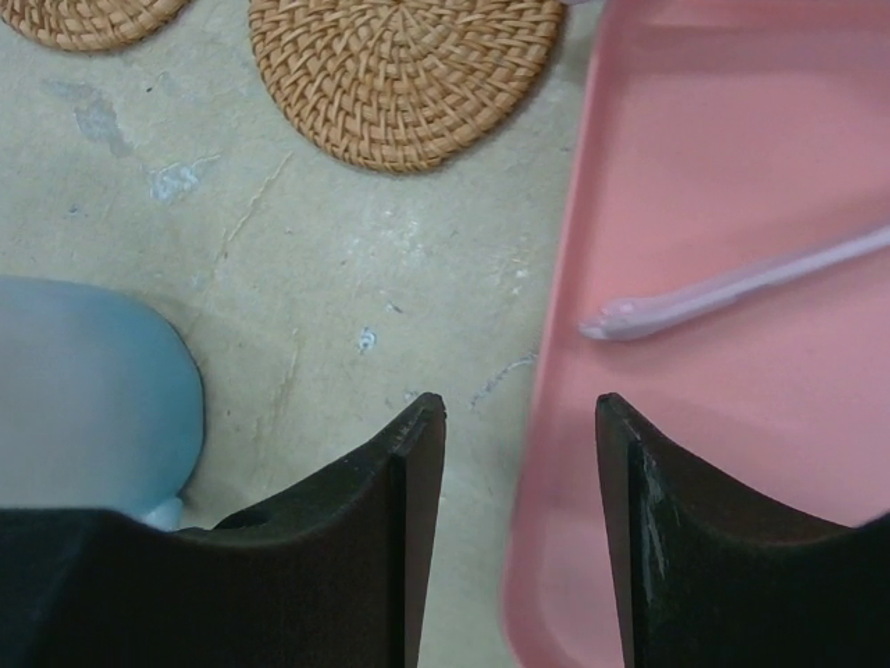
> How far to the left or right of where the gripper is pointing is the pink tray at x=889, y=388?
Right by 4.0 in.
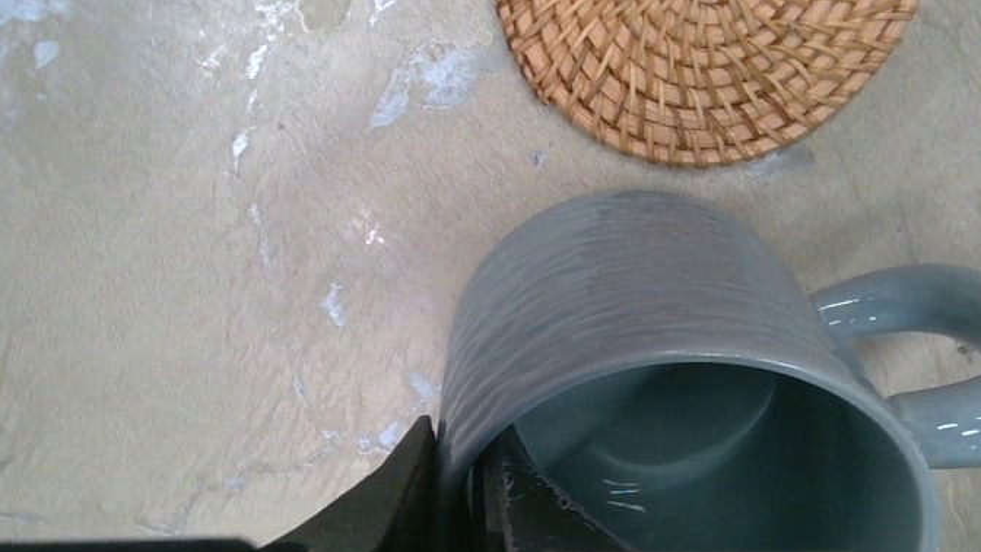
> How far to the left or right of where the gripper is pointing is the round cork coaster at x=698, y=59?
Right by 2.3 in.
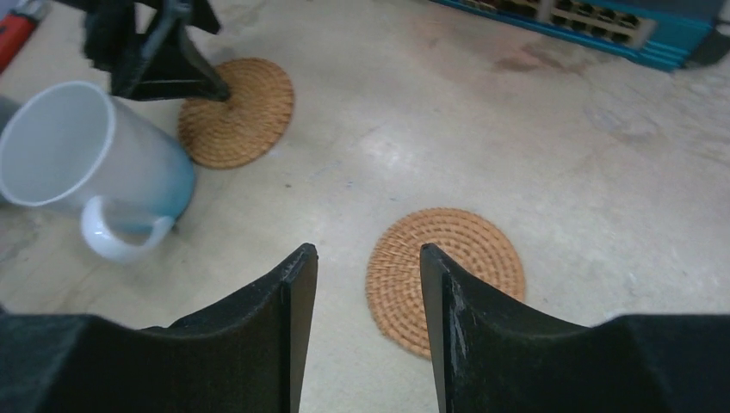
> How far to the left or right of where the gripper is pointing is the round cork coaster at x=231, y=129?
Left by 4.5 in.
